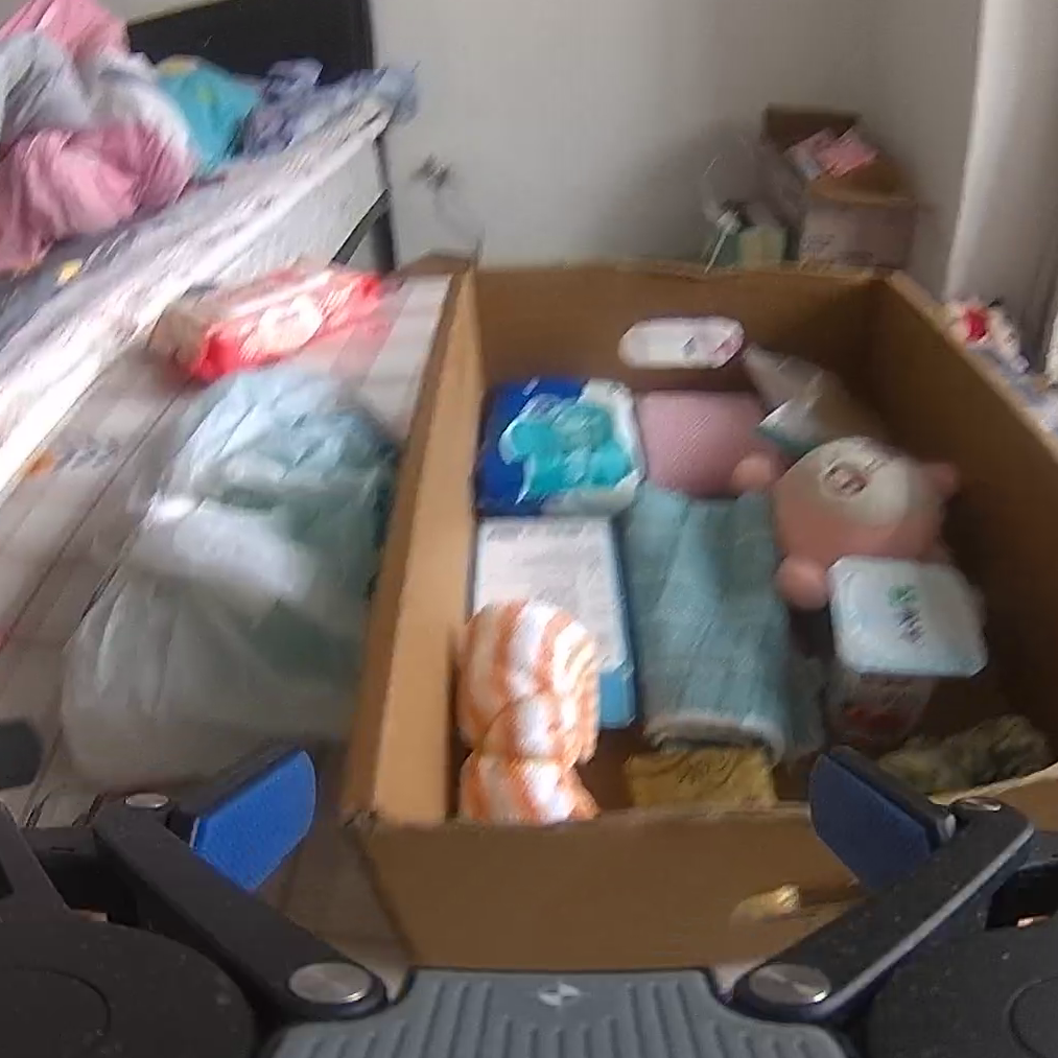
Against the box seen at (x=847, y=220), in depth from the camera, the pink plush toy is closer.
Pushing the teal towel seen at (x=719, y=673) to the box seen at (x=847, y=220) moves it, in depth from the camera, farther
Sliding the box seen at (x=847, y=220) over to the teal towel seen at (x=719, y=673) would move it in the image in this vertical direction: down.
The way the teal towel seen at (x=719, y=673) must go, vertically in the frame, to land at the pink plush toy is up.
